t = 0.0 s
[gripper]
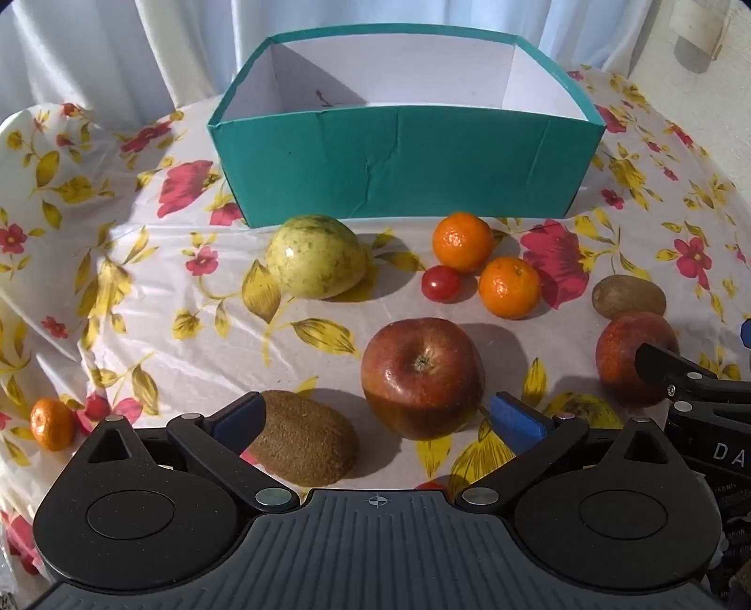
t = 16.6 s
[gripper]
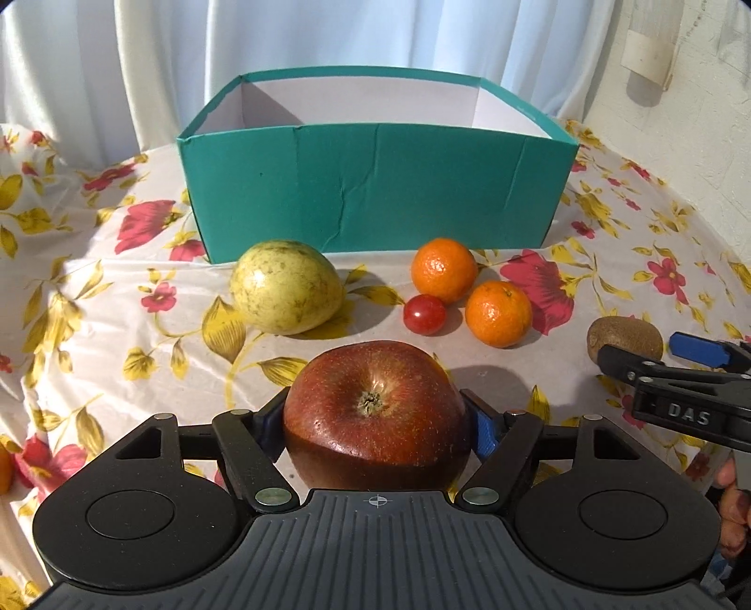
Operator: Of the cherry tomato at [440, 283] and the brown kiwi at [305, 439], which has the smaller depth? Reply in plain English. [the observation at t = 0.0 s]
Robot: The brown kiwi is closer to the camera.
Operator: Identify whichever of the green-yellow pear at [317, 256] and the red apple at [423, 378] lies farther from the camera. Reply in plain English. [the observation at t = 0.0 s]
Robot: The green-yellow pear is further.
